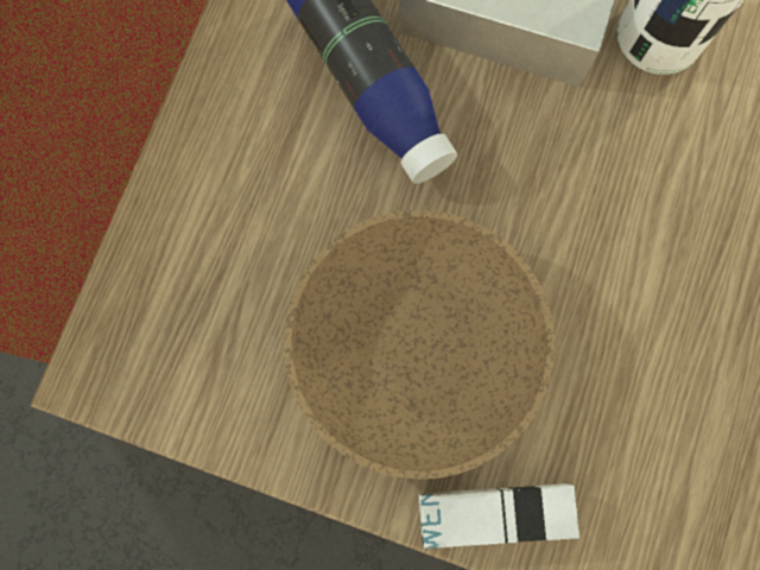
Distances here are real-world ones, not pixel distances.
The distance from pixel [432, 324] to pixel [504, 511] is 11.0 cm.
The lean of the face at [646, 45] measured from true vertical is 0°.
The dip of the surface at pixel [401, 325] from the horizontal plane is 0°.
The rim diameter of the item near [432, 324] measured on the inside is 13.5 cm.
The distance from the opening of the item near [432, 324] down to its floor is 3.7 cm.
